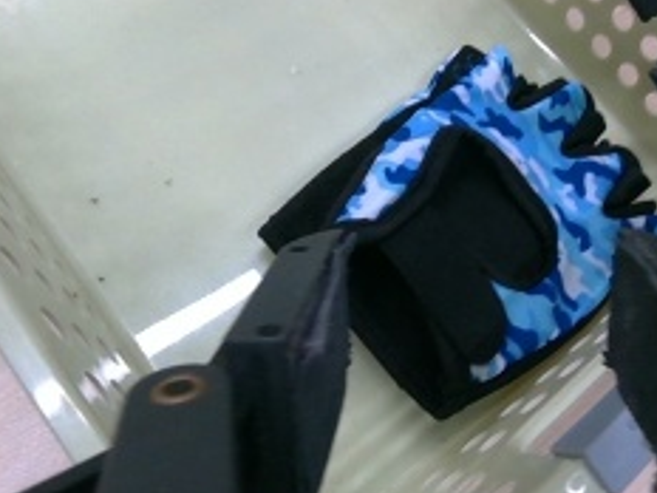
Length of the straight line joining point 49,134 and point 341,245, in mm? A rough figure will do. The estimated distance from point 341,245 to point 49,134 is 148 millimetres.
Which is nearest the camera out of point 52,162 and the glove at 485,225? Out of point 52,162 and the glove at 485,225, closest to the camera is the glove at 485,225.
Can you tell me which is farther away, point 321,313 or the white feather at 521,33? I can't tell, because I don't see any white feather.
